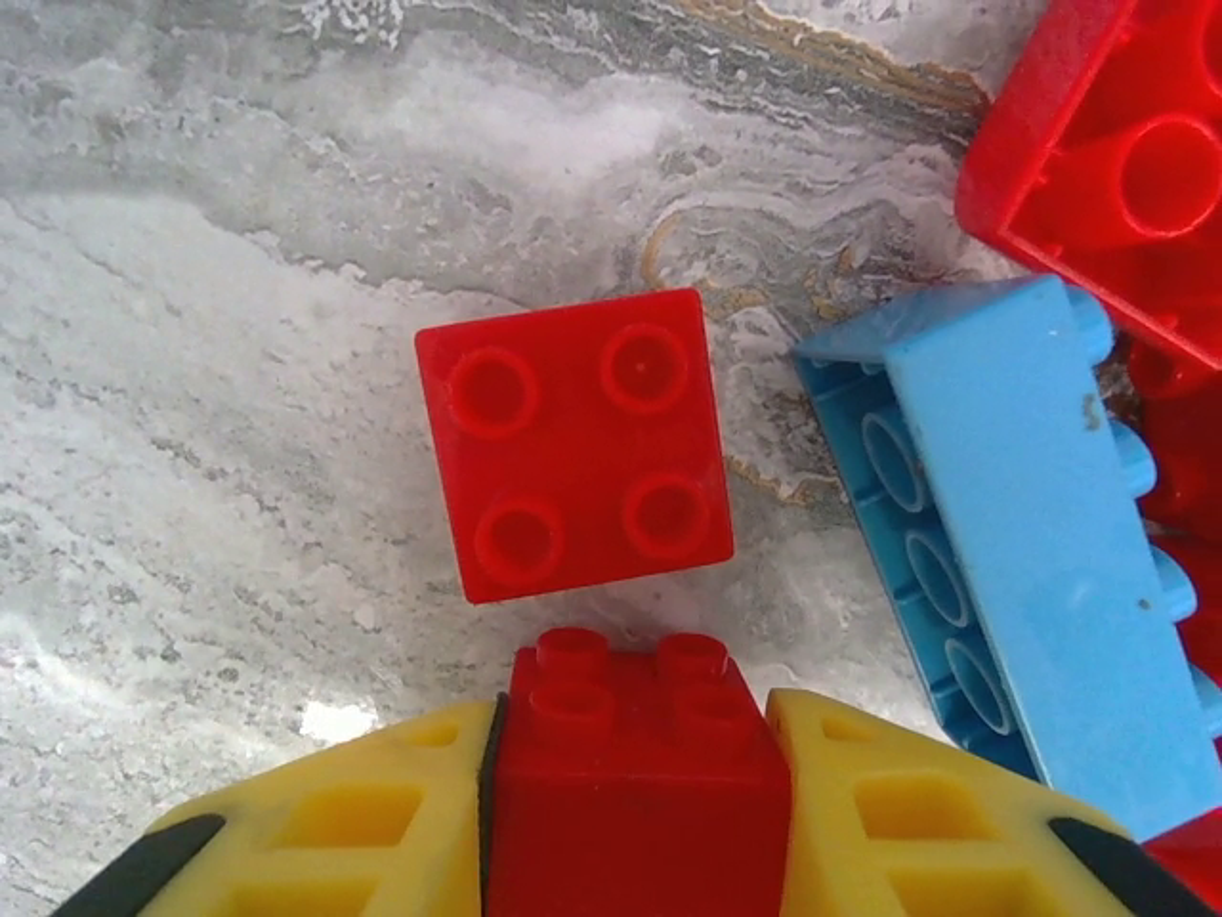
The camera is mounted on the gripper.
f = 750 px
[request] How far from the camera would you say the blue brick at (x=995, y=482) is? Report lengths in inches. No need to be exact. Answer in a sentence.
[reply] The blue brick at (x=995, y=482) appears at a camera distance of 3 inches.
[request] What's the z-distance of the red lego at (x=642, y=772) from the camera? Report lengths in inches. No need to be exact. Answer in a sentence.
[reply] From the viewpoint of this photo, the red lego at (x=642, y=772) is 3 inches away.
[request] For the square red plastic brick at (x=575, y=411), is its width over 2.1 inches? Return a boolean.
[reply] False
